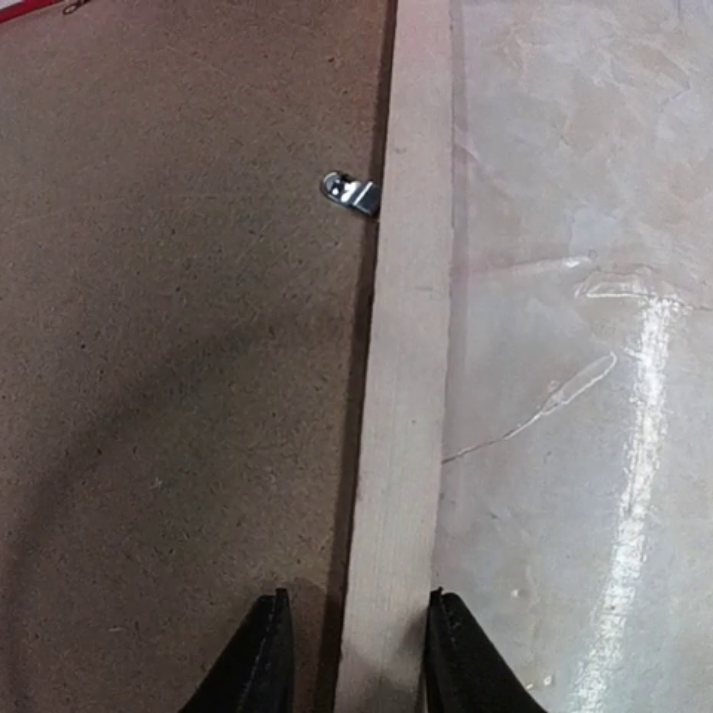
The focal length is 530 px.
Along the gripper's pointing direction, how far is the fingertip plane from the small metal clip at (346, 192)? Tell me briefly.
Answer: Approximately 6.9 cm.
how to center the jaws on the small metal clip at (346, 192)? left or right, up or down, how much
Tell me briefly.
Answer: Approximately 0.2 cm left and 6.8 cm up.
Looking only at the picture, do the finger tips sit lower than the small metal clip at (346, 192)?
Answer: Yes.
